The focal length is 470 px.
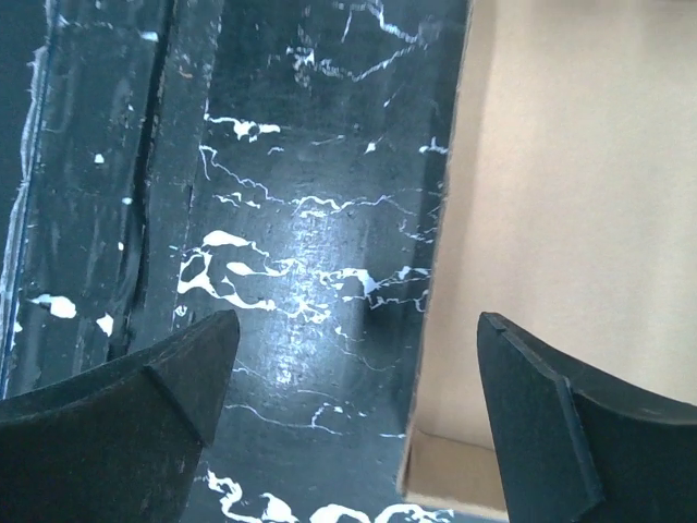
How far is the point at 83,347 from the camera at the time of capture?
291mm

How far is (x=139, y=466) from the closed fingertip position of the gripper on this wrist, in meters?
0.075

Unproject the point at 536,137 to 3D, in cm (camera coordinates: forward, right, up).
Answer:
(24.5, 10.0, 6.6)

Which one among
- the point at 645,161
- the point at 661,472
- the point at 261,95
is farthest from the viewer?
the point at 261,95

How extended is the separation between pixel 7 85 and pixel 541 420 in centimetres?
33.9

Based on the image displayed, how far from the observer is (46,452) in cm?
6.5

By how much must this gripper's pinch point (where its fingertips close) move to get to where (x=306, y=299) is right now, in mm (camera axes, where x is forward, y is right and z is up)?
(117, -25, -2)

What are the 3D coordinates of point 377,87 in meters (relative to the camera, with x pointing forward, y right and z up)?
(0.259, 0.016, 0.095)

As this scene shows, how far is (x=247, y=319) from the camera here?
0.272 m

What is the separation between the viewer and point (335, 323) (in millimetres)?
264

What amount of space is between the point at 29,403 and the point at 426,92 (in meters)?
0.230

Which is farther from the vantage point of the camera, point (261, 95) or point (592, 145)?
point (261, 95)

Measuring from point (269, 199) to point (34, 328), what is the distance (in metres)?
0.165

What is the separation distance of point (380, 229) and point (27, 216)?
0.212 metres

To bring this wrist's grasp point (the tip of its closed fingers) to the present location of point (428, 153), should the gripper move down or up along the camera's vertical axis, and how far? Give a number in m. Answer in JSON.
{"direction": "up", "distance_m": 0.078}

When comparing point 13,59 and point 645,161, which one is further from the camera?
point 13,59

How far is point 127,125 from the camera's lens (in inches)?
11.26

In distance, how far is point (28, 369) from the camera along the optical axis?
0.968 ft

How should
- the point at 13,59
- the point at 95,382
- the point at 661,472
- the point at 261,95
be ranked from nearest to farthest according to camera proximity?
1. the point at 661,472
2. the point at 95,382
3. the point at 261,95
4. the point at 13,59

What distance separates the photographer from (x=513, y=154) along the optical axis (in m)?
0.247

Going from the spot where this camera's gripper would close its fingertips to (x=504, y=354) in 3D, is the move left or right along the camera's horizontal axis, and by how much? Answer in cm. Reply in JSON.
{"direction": "right", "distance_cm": 3.7}

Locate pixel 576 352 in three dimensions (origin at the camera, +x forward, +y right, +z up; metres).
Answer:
(0.243, 0.122, -0.048)

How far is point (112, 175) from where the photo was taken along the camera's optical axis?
0.940 ft

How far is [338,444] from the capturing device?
265 mm

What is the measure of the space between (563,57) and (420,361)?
0.179 meters

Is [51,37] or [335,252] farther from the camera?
[51,37]

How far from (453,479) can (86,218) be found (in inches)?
9.98
